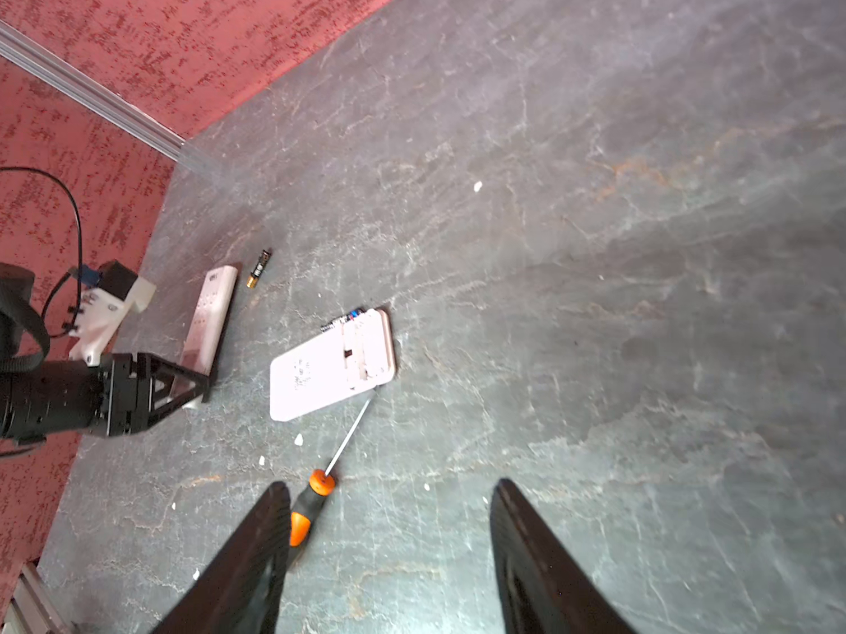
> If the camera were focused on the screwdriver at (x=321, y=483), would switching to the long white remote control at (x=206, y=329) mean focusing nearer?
no
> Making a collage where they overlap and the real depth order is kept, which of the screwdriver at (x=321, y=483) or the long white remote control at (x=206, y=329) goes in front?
the screwdriver
